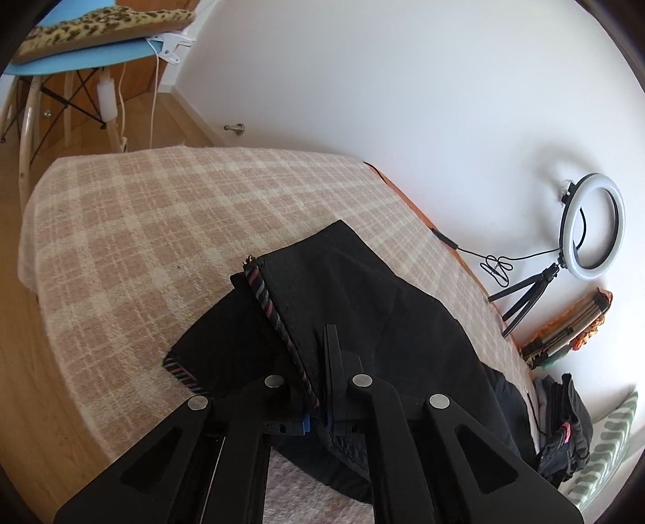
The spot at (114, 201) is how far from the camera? Approx. 12.0 centimetres
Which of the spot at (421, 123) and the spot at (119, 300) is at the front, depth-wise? The spot at (119, 300)
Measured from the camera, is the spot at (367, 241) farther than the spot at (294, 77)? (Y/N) N
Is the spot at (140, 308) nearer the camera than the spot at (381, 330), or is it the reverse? The spot at (140, 308)
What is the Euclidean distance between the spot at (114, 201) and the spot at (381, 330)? Approx. 20.6 centimetres
